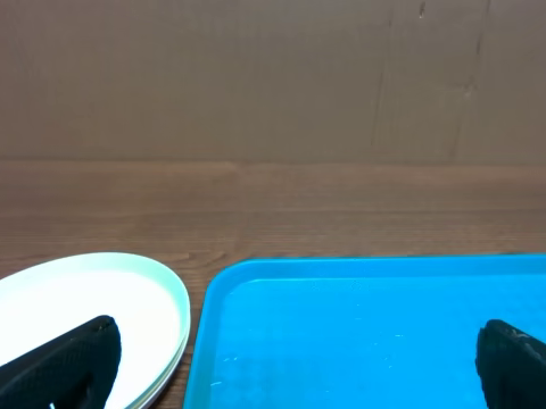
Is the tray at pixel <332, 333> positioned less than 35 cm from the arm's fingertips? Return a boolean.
True
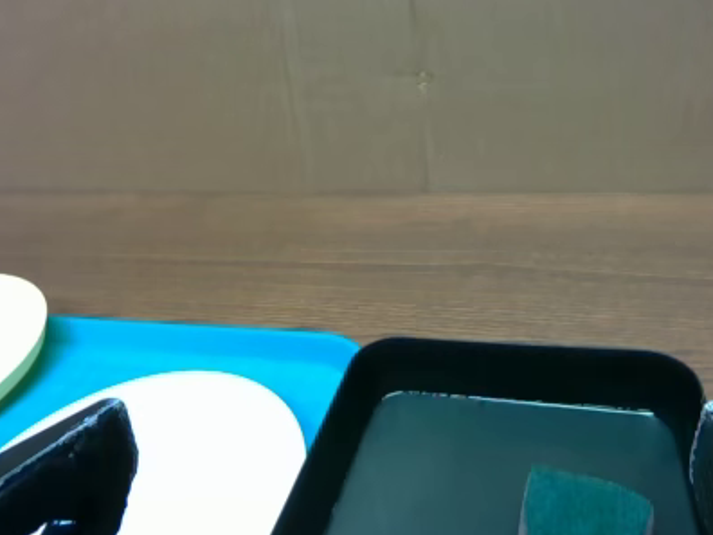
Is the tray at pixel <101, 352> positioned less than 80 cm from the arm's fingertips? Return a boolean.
True
